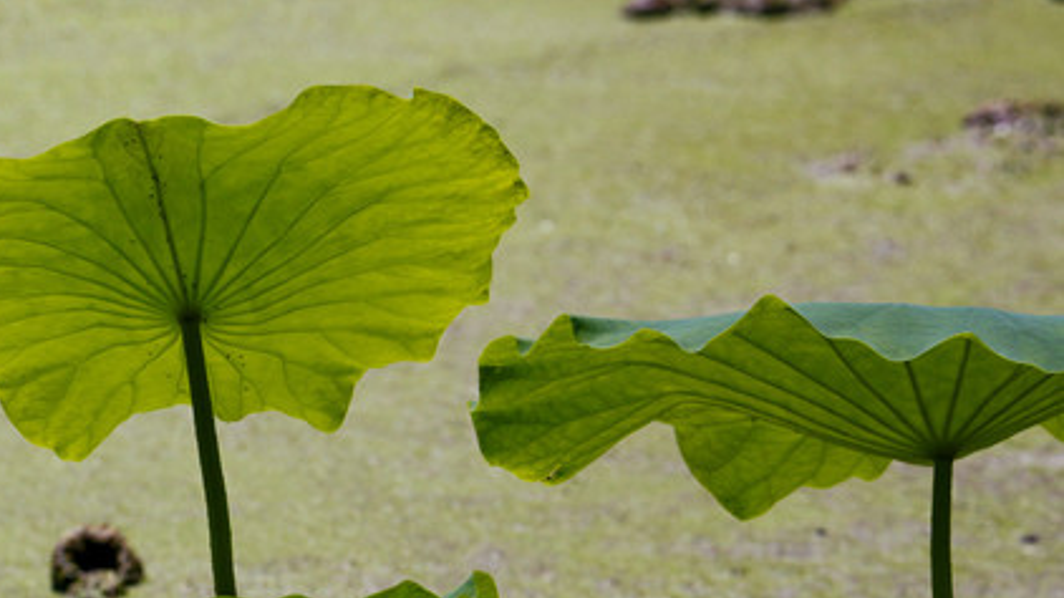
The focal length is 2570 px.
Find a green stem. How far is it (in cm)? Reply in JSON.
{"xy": [210, 457], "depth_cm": 167.6}
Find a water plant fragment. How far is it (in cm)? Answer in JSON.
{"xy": [195, 253], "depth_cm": 167.0}
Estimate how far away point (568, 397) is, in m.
1.709
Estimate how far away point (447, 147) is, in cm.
163.0
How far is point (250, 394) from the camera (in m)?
1.891
